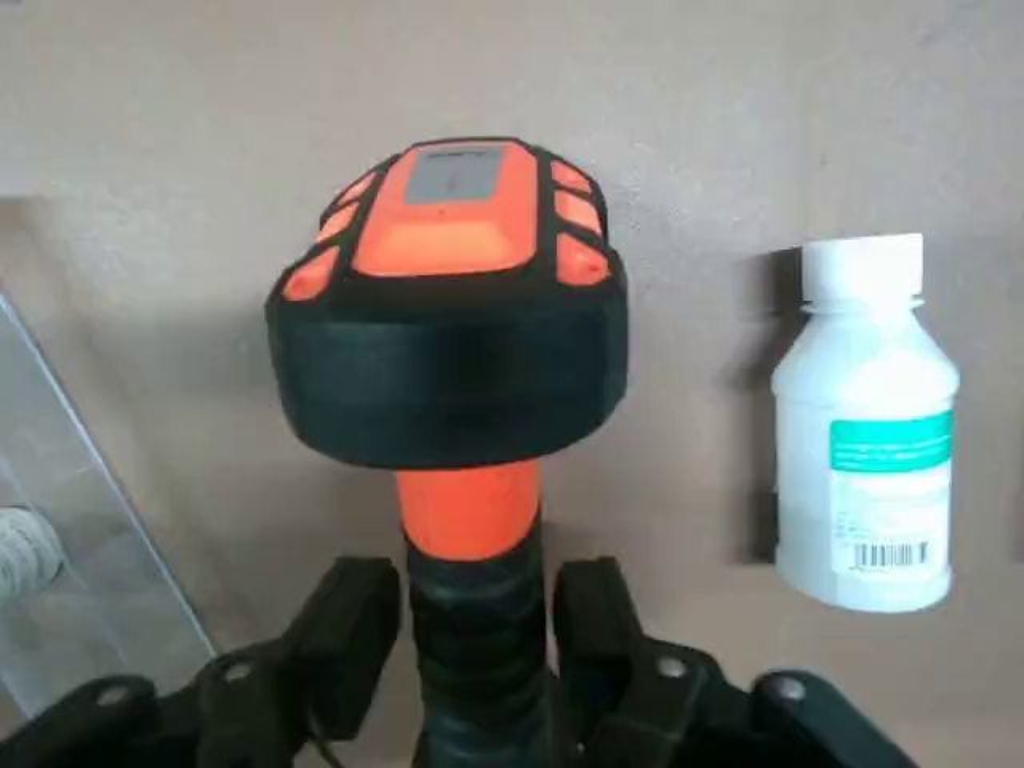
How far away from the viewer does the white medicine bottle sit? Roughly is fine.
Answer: 16cm
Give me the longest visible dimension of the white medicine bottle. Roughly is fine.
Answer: 10cm
